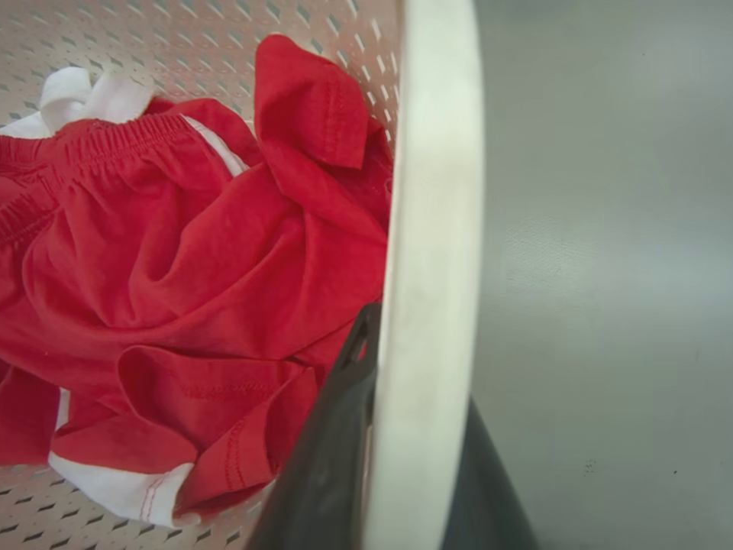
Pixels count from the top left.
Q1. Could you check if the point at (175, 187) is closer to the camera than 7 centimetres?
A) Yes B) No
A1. B) No

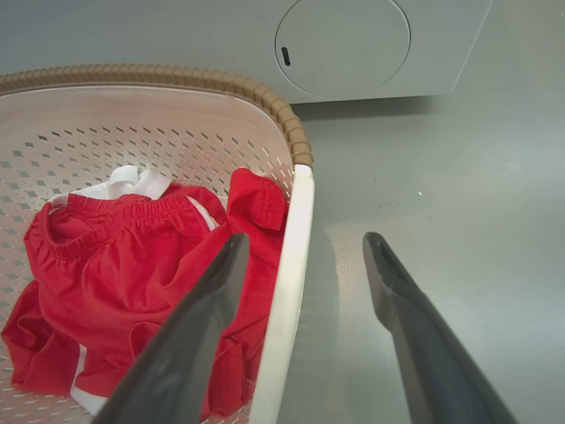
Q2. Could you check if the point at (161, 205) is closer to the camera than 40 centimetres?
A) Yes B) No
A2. A) Yes

